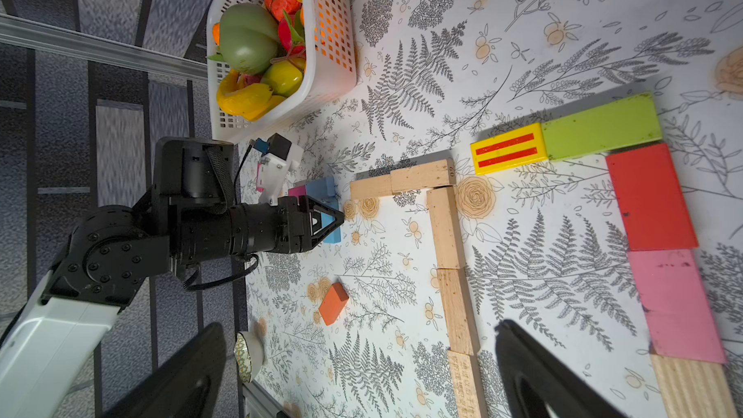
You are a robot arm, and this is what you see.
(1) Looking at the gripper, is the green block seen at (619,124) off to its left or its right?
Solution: right
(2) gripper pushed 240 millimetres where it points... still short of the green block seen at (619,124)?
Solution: No.
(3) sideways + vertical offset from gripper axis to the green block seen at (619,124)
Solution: Right by 174 millimetres, up by 37 millimetres.
